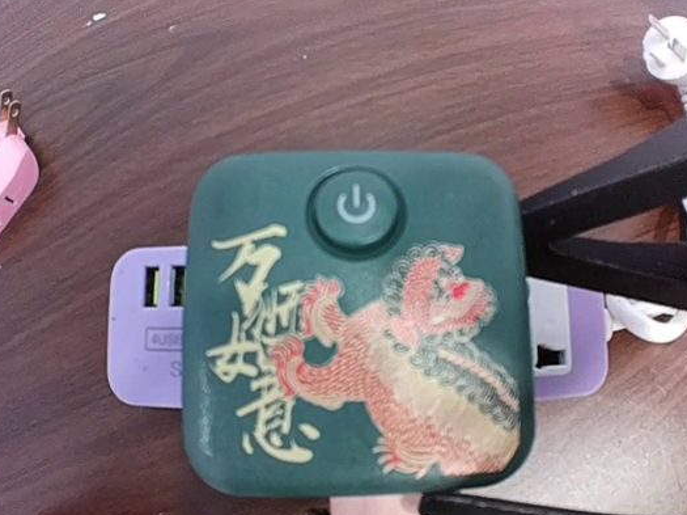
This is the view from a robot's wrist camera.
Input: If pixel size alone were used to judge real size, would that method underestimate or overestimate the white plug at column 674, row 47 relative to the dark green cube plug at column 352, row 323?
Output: underestimate
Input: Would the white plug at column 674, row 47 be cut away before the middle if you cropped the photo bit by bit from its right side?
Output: yes
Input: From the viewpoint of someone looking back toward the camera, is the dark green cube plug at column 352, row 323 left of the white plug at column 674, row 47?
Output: no
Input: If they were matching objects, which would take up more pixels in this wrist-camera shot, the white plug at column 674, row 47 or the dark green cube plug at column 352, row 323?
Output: the dark green cube plug
